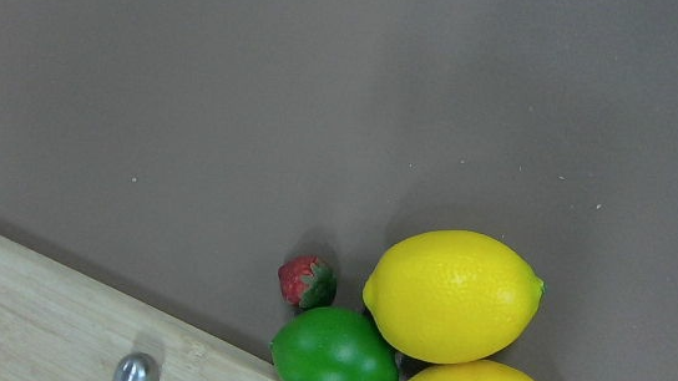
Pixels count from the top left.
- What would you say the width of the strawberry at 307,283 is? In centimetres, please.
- 3.3 cm wide.
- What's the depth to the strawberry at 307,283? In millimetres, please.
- Close to 329 mm.
